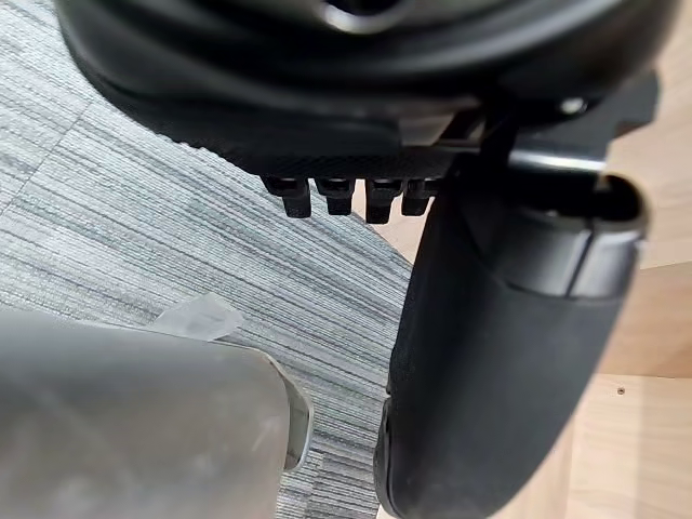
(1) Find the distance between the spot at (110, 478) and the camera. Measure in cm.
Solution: 9.6 cm.
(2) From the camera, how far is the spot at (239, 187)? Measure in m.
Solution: 0.507 m.
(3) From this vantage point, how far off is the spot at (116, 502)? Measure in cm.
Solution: 9.5 cm.
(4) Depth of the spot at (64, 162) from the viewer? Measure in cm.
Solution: 40.7 cm.
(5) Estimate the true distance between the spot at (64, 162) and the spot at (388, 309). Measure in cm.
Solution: 51.8 cm.
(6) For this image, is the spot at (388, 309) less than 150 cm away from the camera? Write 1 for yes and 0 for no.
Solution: 1
